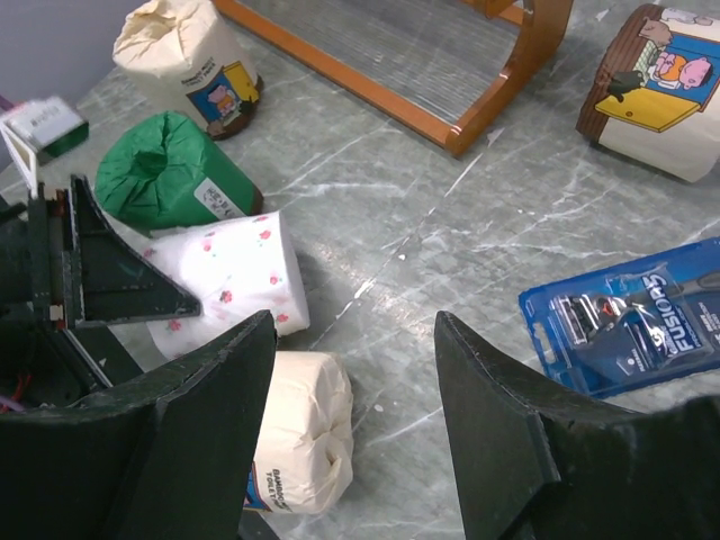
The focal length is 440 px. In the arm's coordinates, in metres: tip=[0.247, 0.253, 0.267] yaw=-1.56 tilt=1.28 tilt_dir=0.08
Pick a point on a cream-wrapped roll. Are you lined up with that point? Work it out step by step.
Cream-wrapped roll: at (300, 473)
Going straight down, the gripper lands at: (426, 401)
Offset right in the image ≈ -0.074 m
Offset up in the image ≈ -0.053 m
Image right, in the arm's axes = (cos(yaw), sin(yaw)) = (cos(-1.56), sin(-1.56)) = (0.011, -1.000)
Image up, in the arm's axes = (-sin(yaw), cos(yaw)) = (1.000, 0.011)
Move = offset right × image right + offset up × image up = -0.074 × (0.011, -1.000) + (-0.053) × (1.000, 0.011) = (-0.054, 0.073) m
Target = tip + move = (0.247, 0.253) + (-0.054, 0.073) = (0.193, 0.326) m
Length of the move = √((-0.054)² + 0.073²) = 0.091 m
Lined up (within 0.02 m)? 0.091 ≥ 0.02, so no
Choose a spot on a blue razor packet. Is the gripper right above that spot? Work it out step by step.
Blue razor packet: at (633, 325)
Going straight down, the gripper lands at: (426, 401)
Offset right in the image ≈ 0.172 m
Offset up in the image ≈ 0.055 m
Image right, in the arm's axes = (cos(yaw), sin(yaw)) = (cos(-1.56), sin(-1.56)) = (0.011, -1.000)
Image up, in the arm's axes = (-sin(yaw), cos(yaw)) = (1.000, 0.011)
Move = offset right × image right + offset up × image up = 0.172 × (0.011, -1.000) + 0.055 × (1.000, 0.011) = (0.057, -0.171) m
Target = tip + move = (0.247, 0.253) + (0.057, -0.171) = (0.304, 0.082) m
Length of the move = √(0.057² + (-0.171)²) = 0.180 m
Lined up (within 0.02 m)? 0.180 ≥ 0.02, so no
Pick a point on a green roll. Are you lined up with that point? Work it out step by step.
Green roll: at (165, 177)
Going straight down, the gripper lands at: (426, 401)
Offset right in the image ≈ -0.206 m
Offset up in the image ≈ 0.178 m
Image right, in the arm's axes = (cos(yaw), sin(yaw)) = (cos(-1.56), sin(-1.56)) = (0.011, -1.000)
Image up, in the arm's axes = (-sin(yaw), cos(yaw)) = (1.000, 0.011)
Move = offset right × image right + offset up × image up = -0.206 × (0.011, -1.000) + 0.178 × (1.000, 0.011) = (0.176, 0.208) m
Target = tip + move = (0.247, 0.253) + (0.176, 0.208) = (0.423, 0.461) m
Length of the move = √(0.176² + 0.208²) = 0.272 m
Lined up (within 0.02 m)? 0.272 ≥ 0.02, so no
